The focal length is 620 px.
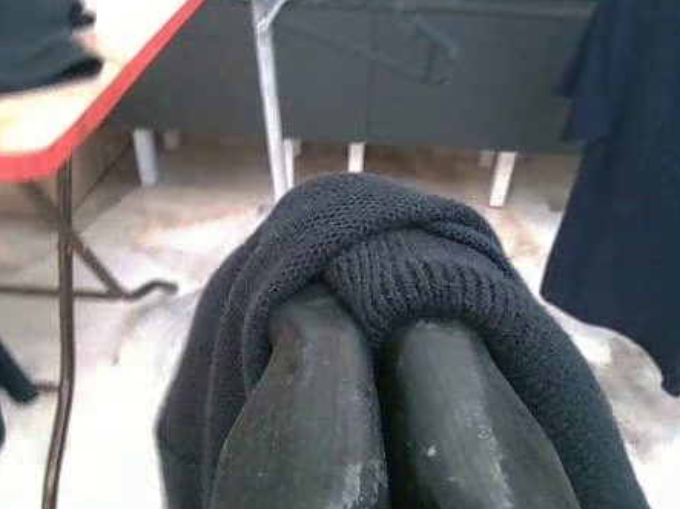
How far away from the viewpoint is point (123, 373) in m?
1.145

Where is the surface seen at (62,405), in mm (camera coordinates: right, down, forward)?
(-421, 229, 909)

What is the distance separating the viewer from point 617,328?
1131 mm

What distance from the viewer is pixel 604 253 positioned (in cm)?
107.4

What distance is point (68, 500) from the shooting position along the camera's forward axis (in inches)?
36.19

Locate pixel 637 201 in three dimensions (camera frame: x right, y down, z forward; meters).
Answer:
(0.467, -0.083, 0.978)

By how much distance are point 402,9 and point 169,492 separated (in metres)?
1.336

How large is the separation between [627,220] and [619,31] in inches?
11.43

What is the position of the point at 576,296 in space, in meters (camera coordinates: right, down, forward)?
(0.444, 0.080, 1.166)

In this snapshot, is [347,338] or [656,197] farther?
[656,197]

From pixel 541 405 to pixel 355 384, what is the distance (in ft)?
0.112

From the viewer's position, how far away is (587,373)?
3.80 inches

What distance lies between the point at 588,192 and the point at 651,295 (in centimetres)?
20.2

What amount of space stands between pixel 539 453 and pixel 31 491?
105.6 centimetres

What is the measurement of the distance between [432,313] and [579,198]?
1.120 m

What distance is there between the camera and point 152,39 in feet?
1.812

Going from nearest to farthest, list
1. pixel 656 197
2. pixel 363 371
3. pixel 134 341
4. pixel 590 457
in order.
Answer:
pixel 363 371 < pixel 590 457 < pixel 656 197 < pixel 134 341

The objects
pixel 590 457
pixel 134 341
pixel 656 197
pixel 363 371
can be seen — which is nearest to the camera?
pixel 363 371

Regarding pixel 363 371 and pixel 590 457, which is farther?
pixel 590 457

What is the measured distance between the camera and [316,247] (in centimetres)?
9.0

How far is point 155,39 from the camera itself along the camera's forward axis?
56.3 cm

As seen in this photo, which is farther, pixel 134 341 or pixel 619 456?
pixel 134 341

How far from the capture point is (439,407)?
0.213 feet
